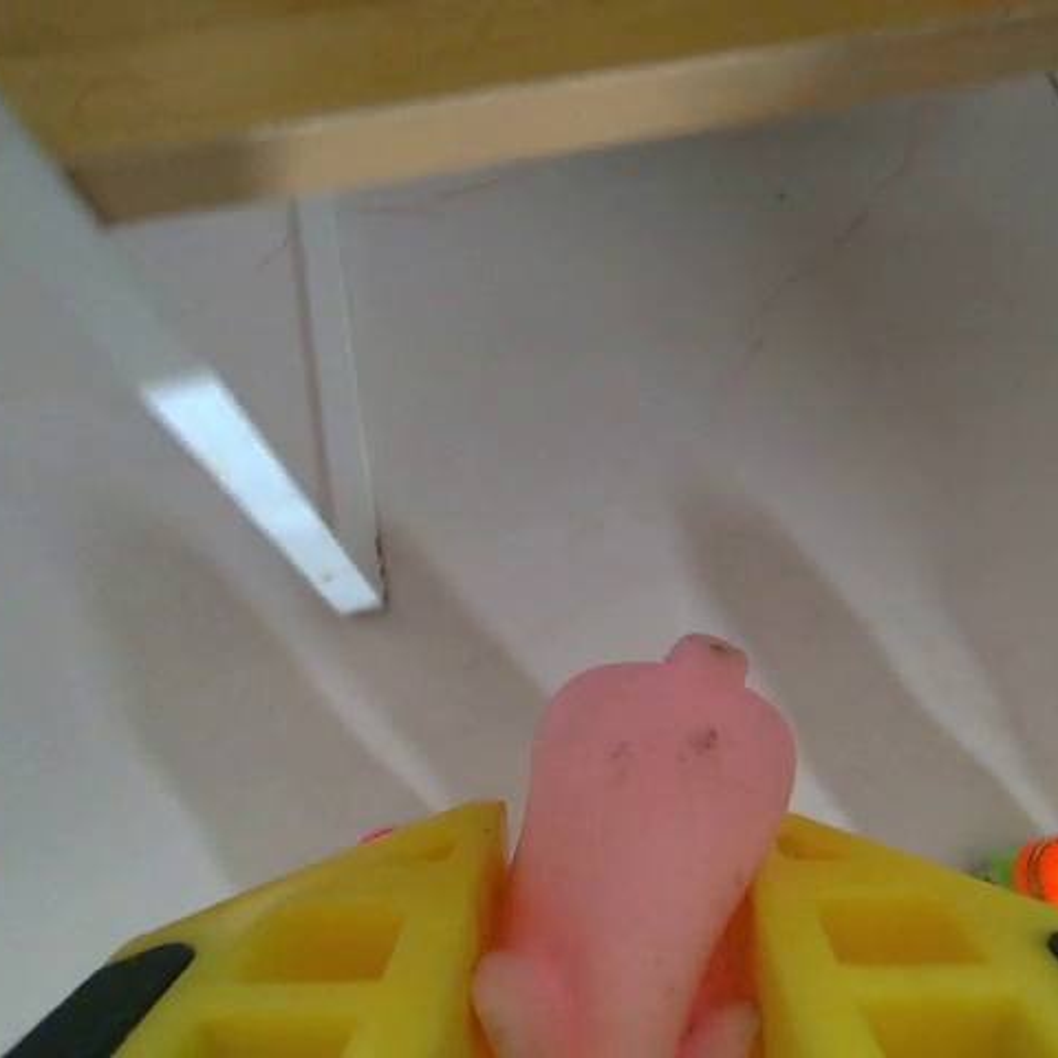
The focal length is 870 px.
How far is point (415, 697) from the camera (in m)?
0.24
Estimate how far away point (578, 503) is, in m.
0.26
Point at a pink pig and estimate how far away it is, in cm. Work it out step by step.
Position in the image: (660, 761)
Edges: (522, 835), (757, 869)
Apparent size = sqrt((757 - 522)**2 + (869 - 835)**2) = 237 px
Actual size ~ 2.1 cm
Distance from the camera = focal length * actual size / apparent size = 870 * 2.1 / 237 = 7.7 cm
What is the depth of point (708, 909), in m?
0.07
